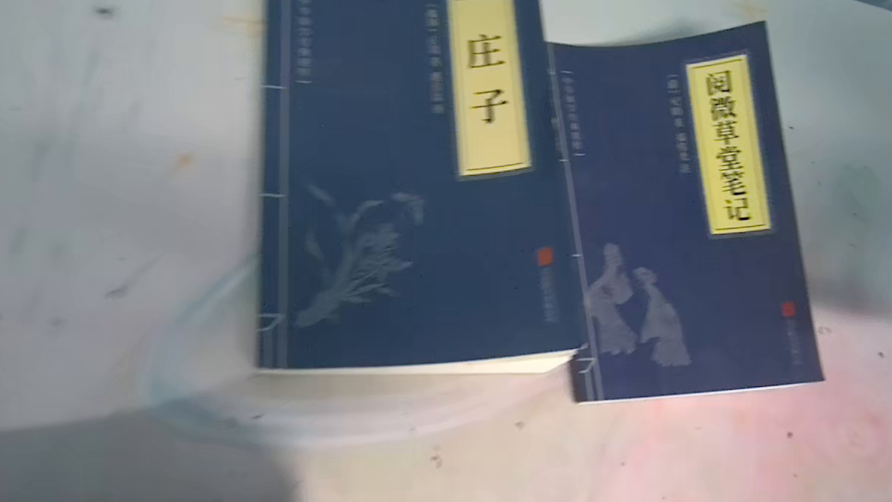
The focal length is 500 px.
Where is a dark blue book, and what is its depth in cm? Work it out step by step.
Position in the image: (670, 129)
Edge pixels: (662, 42), (699, 392)
Span in the image = √((699 - 662)² + (392 - 42)²) = 352 px
Actual span ≈ 18.4 cm
Depth = focal length · actual span / span in the image = 500 · 18.4 / 352 = 26.1 cm
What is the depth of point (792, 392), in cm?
27.6
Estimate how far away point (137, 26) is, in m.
0.221
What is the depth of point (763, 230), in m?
0.262
